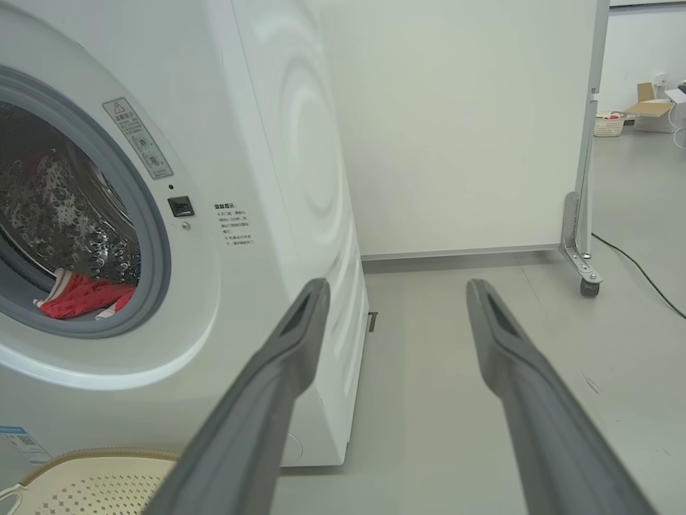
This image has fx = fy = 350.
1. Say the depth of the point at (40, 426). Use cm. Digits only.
57.8
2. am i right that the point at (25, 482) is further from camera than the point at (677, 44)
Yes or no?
No
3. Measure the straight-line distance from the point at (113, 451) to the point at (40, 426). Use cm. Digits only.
17.3
